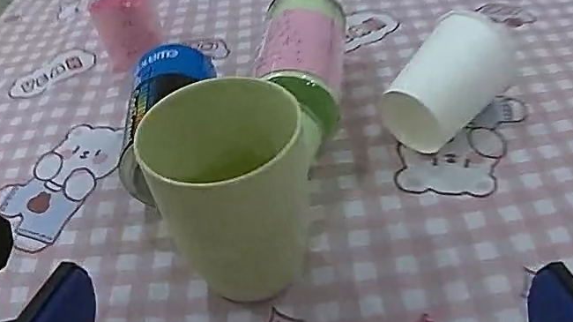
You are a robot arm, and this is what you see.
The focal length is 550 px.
Query: To get the white cup @ (x=465, y=64) sliding away from the pink cup @ (x=127, y=20), which side of it do I hit, right or left, camera view?
Result: Left
Query: Of the blue can @ (x=167, y=69) or the white cup @ (x=465, y=64), which one would someone be wrong to call the one on the right in this photo?
Result: The blue can
Query: Which should a helper touch first if told to work through the objects from left to right in this photo, the pale green cup @ (x=225, y=152) or the pink cup @ (x=127, y=20)?
Result: The pink cup
Query: In OpenGL-style texture coordinates with v = 0 at the bottom of the image, which has the smaller v, the white cup @ (x=465, y=64) or the pale green cup @ (x=225, y=152)?
Result: The pale green cup
